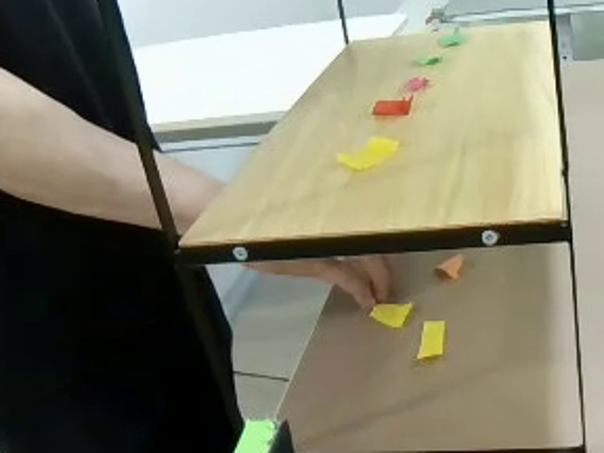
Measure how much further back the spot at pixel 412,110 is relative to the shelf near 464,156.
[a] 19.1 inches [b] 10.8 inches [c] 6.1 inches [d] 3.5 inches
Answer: [d] 3.5 inches
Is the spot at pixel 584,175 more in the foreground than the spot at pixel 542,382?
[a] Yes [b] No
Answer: [b] No
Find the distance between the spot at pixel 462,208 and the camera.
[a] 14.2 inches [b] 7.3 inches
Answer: [a] 14.2 inches
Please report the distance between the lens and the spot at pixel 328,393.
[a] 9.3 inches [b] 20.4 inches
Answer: [b] 20.4 inches
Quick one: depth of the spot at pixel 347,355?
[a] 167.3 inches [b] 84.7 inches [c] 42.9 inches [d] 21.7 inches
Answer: [d] 21.7 inches
